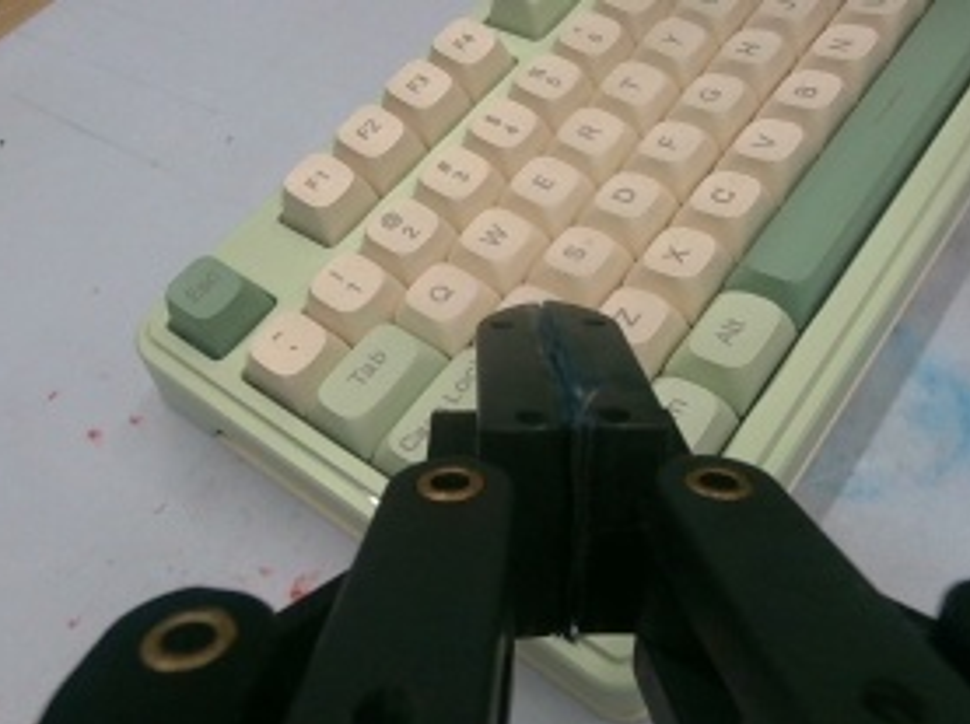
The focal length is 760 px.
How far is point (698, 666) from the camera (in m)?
0.08
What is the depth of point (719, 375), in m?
0.14
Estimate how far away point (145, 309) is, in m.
0.23
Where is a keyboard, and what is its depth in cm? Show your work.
Position in the image: (688, 166)
Edge pixels: (166, 295), (963, 205)
Span in pixels = √((963 − 166)² + (295 − 205)²) = 802 px
Physical span ≈ 17.8 cm
Depth = focal length × physical span / span in pixels = 760 × 17.8 / 802 = 16.9 cm
